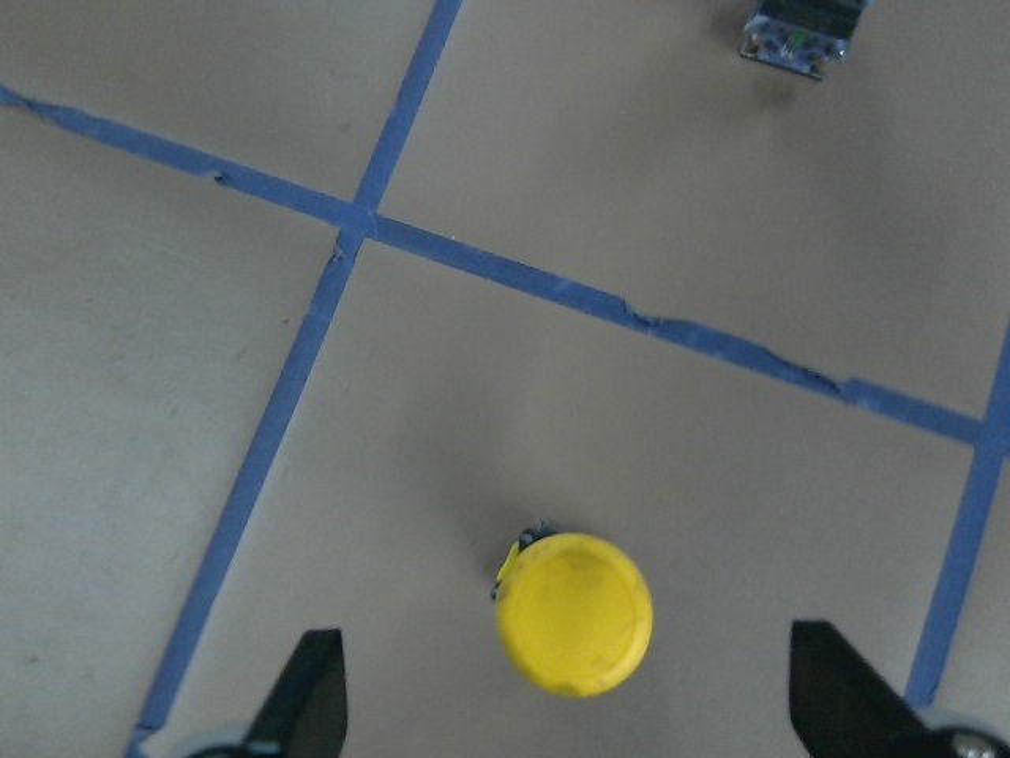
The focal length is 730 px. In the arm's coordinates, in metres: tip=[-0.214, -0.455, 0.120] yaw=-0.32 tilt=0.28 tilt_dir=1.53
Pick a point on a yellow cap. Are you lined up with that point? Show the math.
Yellow cap: at (573, 596)
Where the gripper would land: (565, 614)
Error right in the picture ≈ 0.002 m
Error up in the picture ≈ 0.006 m
Picture right, in the arm's axes = (cos(yaw), sin(yaw)) = (cos(-0.32), sin(-0.32)) = (0.949, -0.315)
Picture up, in the arm's axes = (-sin(yaw), cos(yaw)) = (0.315, 0.949)
Move = error right × picture right + error up × picture up = 0.002 × (0.949, -0.315) + 0.006 × (0.315, 0.949) = (0.004, 0.005) m
New position = tip + move = (-0.214, -0.455) + (0.004, 0.005) = (-0.210, -0.450) m
Length of the move = √(0.004² + 0.005²) = 0.006 m
Lined up (within 0.02 m)? 0.006 < 0.02, so yes
